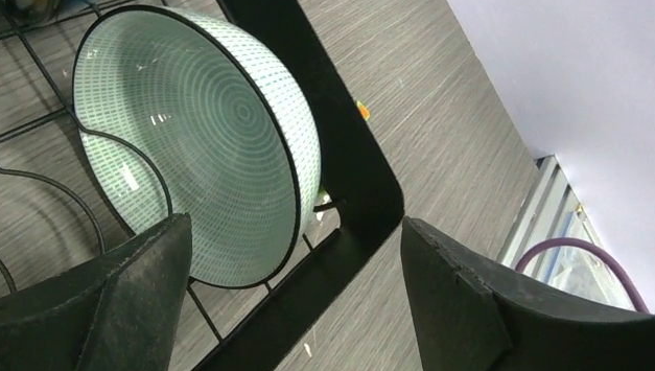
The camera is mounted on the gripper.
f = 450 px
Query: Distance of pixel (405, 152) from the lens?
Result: 14.2 in
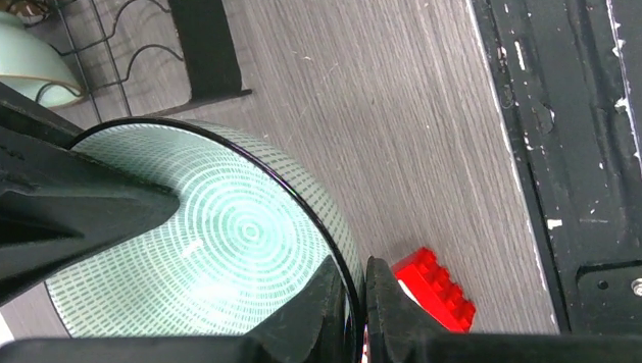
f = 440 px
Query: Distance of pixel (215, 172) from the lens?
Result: 6.2 in
